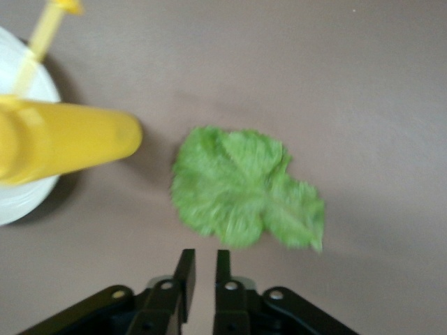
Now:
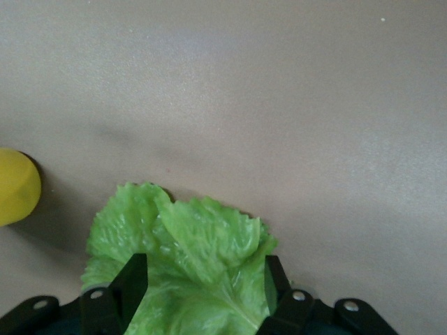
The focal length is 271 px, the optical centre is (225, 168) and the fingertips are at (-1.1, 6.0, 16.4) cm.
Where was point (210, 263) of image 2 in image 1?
[253, 169]
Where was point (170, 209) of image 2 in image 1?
[228, 137]
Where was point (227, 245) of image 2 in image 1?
[263, 157]
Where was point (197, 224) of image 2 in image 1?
[246, 143]
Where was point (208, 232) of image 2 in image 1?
[253, 148]
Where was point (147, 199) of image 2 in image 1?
[213, 134]
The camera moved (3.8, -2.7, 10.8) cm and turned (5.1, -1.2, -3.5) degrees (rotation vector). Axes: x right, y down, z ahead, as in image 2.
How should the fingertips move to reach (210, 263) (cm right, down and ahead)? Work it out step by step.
Match in image 1: (253, 169)
Lens distortion: small
With the camera's turn undone = (253, 169) rotated by (-5.1, 1.2, 3.5) degrees = (258, 195)
Shift in y = 195 - 263 = -68 px
Pixels from centre = 195 - 168 = 27 px
Depth = (focal length × move down - pixels from centre × move ahead) / shift = (271 × (-2.7) - 27 × 10.8) / (-68) = (-731.7 - 291.6) / (-68) = -1023.3 / (-68) = 15.0 cm
Right of the camera = (x - centre x) × depth / focal length = (210 - 225) × 15.0 / 271 = -0.8 cm
Down from the camera = (y - centre y) × depth / focal length = (263 - 168) × 15.0 / 271 = 5.3 cm
From the fingertips = (right, down, depth) - fingertips = (-0.8, 5.3, 15.0) - (-1.1, 6.0, 16.4) = (0.3, -0.7, -1.4) cm
Would the fingertips close on that exact spot? yes
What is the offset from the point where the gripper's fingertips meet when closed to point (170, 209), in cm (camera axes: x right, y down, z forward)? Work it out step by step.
Match in image 1: (228, 137)
Lens distortion: small
With the camera's turn undone = (228, 137) rotated by (-5.1, 1.2, 3.5) degrees = (235, 162)
Shift in x = 235 - 170 = 65 px
Pixels from centre = 235 - 225 = 10 px
Depth = (focal length × move right - pixels from centre × move ahead) / shift = (271 × 3.8 - 10 × 10.8) / 65 = (1029.8 - 108) / 65 = 921.8 / 65 = 14.2 cm
Right of the camera = (x - centre x) × depth / focal length = (170 - 225) × 14.2 / 271 = -2.9 cm
Down from the camera = (y - centre y) × depth / focal length = (209 - 168) × 14.2 / 271 = 2.1 cm
From the fingertips = (right, down, depth) - fingertips = (-2.9, 2.1, 14.2) - (-1.1, 6.0, 16.4) = (-1.8, -3.9, -2.2) cm
Would the fingertips close on that exact spot? no
